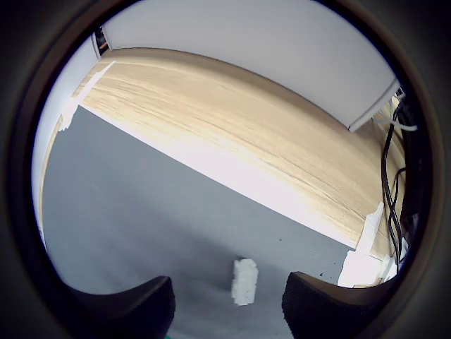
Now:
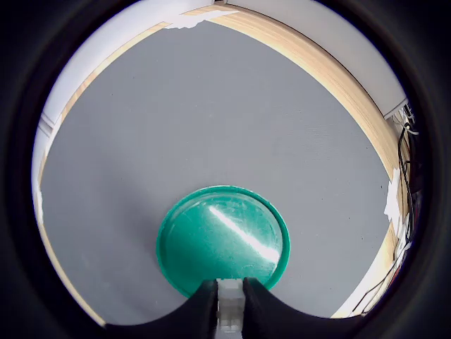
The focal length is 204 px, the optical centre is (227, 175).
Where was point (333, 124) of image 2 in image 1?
[195, 235]
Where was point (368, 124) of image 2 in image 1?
[297, 181]
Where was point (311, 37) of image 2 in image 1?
[190, 49]
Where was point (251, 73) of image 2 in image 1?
[96, 195]
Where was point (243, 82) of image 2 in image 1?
[92, 212]
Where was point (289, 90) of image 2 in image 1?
[128, 205]
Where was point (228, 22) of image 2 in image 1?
[92, 99]
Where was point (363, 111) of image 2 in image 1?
[284, 158]
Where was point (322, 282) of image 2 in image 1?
out of view
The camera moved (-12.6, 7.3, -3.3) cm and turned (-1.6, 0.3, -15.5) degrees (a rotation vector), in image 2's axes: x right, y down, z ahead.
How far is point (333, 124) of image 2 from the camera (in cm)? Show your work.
Match in image 1: (195, 235)
Lens distortion: too large to triangulate
Estimated depth ≈ 15.1 cm
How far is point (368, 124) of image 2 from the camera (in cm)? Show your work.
Match in image 1: (297, 181)
Lens distortion: too large to triangulate
Estimated depth ≈ 16.0 cm
